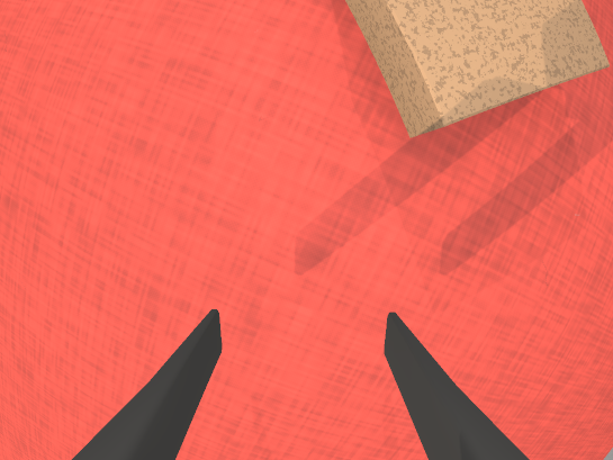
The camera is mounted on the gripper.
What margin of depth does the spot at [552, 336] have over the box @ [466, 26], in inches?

approx. 2.3 in

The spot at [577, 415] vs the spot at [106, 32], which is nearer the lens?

the spot at [106, 32]

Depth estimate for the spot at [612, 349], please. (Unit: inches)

approx. 5.9 in

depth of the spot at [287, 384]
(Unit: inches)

approx. 5.9 in

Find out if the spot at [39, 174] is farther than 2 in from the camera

yes

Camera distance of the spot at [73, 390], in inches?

approx. 6.0 in

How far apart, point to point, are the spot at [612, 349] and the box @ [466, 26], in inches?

approx. 8.8 in

